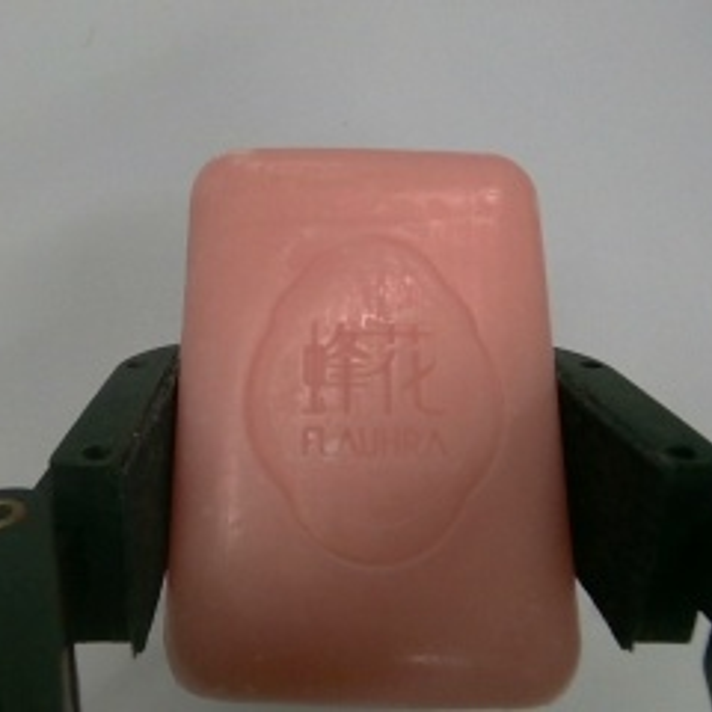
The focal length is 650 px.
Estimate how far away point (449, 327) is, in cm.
8.4
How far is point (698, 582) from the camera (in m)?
0.071
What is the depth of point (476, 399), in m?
0.082
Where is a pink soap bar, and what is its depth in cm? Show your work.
Position in the image: (372, 585)
Endpoints: (179, 428), (556, 428)
Size in pixels = 556 - 179 = 377 px
True size ≈ 4.9 cm
Depth = focal length · true size / size in pixels = 650 · 4.9 / 377 = 8.4 cm
